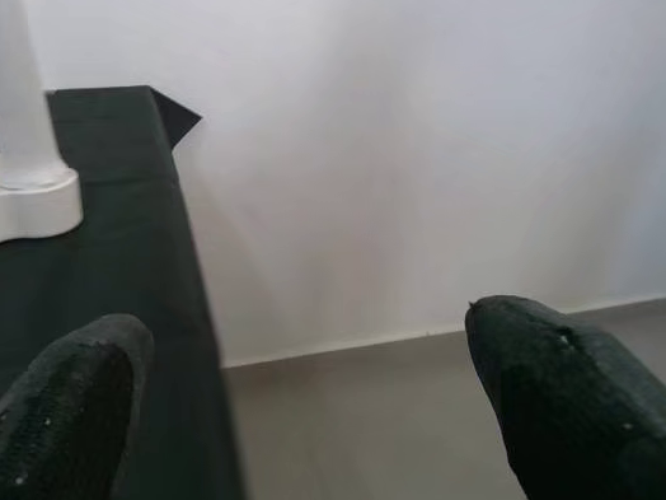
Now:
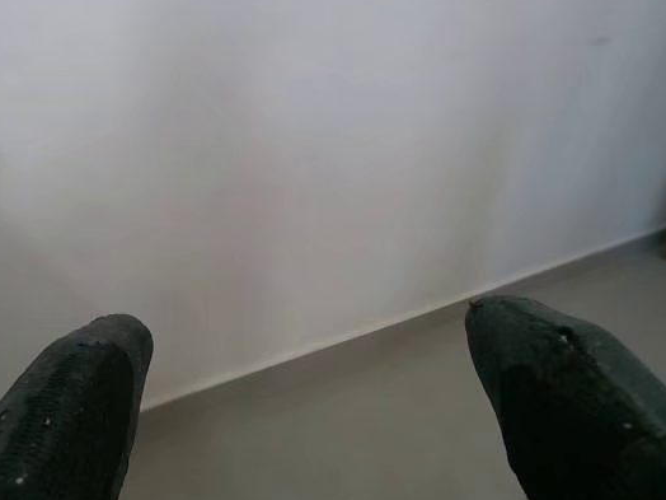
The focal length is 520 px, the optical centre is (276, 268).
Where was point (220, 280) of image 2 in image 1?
[358, 254]
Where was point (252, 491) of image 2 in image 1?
[363, 442]
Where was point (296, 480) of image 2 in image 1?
[404, 439]
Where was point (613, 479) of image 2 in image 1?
on the gripper
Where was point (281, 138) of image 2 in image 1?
[433, 133]
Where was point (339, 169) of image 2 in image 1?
[480, 168]
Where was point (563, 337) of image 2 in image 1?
on the gripper
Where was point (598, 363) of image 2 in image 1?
on the gripper
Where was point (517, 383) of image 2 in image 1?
on the gripper
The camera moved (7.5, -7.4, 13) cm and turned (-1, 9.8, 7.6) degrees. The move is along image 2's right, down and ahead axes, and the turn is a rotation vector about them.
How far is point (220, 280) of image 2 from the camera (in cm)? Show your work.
In image 1: (358, 254)
Lens distortion: small
With the camera's turn undone = (358, 254) rotated by (1, -9.8, -7.6) degrees = (266, 240)
Parallax in x = 266 − 220 = 46 px
Pixels from centre = 266 − 276 = -10 px
Depth = (focal length × move right − pixels from centre × move ahead) ÷ parallax = (520 × 7.5 − (-10) × 13) ÷ 46 = (3900 − (-130)) ÷ 46 = 4030 ÷ 46 = 87.6 cm
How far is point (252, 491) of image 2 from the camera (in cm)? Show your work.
In image 1: (363, 442)
Lens distortion: small
With the camera's turn undone = (363, 442) rotated by (1, -9.8, -7.6) degrees = (294, 422)
Parallax in y = 422 − 491 = -69 px
Pixels from centre = 422 − 268 = 154 px
Depth = (focal length × move down − pixels from centre × move ahead) ÷ parallax = (520 × (-7.4) − 154 × 13) ÷ (-69) = (-3848 − 2002) ÷ (-69) = -5850 ÷ (-69) = 84.8 cm
